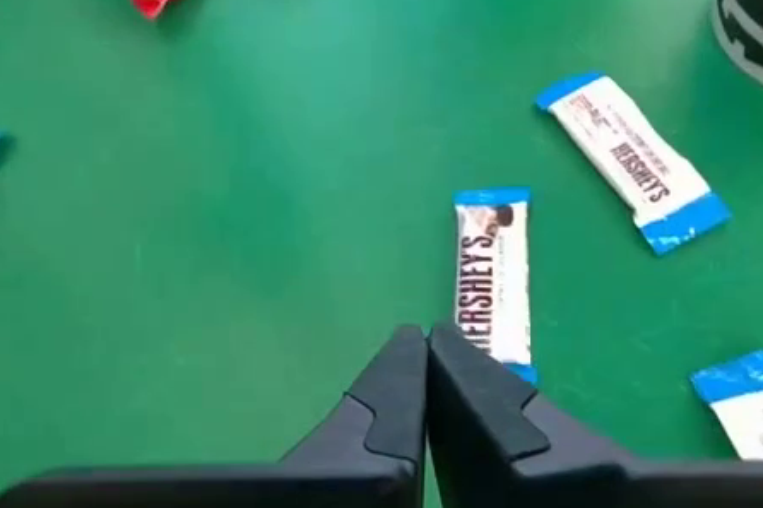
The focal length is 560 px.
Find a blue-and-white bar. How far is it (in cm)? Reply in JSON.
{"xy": [493, 277], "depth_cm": 23.1}
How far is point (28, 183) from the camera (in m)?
0.329
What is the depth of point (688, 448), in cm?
19.6
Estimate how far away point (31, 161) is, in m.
0.337
